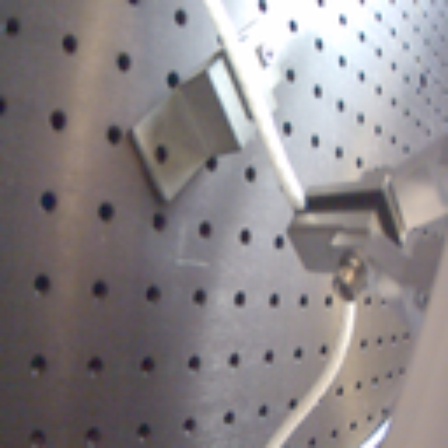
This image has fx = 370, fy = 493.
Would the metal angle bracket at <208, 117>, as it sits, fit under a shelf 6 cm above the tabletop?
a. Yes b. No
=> a
